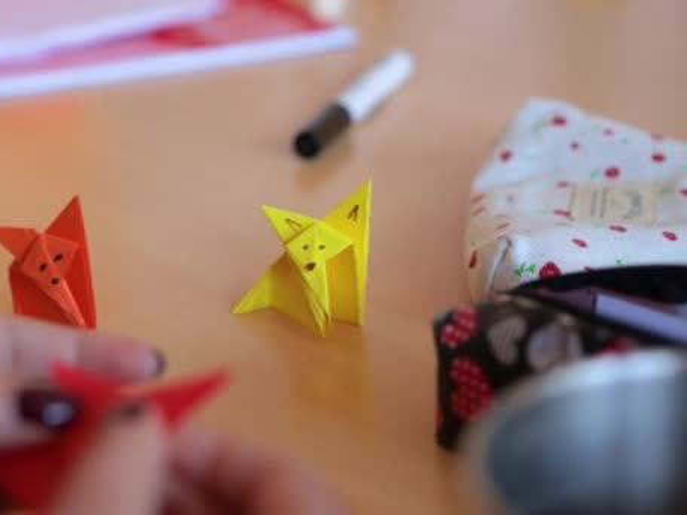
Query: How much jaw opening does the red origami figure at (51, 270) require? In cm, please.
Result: In reality, the red origami figure at (51, 270) is 3.6 cm wide.
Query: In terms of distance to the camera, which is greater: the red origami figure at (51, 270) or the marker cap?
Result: From the camera's viewpoint, the farther of the red origami figure at (51, 270) and the marker cap is the marker cap.
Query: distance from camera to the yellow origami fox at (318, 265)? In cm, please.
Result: Seen from the camera, the yellow origami fox at (318, 265) lies at a depth of 54.7 cm.
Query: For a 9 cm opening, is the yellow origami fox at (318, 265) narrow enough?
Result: Yes.
